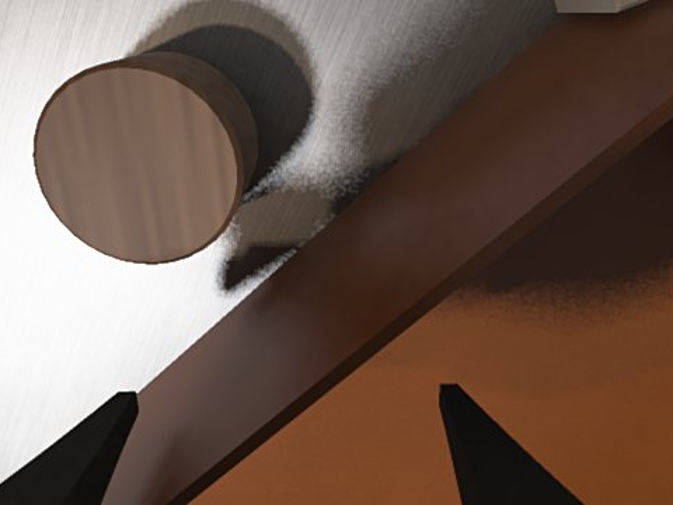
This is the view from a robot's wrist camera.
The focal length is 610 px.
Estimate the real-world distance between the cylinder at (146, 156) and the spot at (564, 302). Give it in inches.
Around 3.7 inches

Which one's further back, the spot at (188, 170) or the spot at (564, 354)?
The spot at (564, 354)

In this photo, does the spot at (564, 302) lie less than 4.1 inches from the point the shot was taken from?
Nope

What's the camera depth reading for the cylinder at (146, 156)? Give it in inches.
Around 3.9 inches

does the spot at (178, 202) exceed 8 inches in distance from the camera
Nope

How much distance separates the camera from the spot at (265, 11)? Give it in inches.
Around 4.5 inches

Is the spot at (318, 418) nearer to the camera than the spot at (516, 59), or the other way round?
The spot at (516, 59)

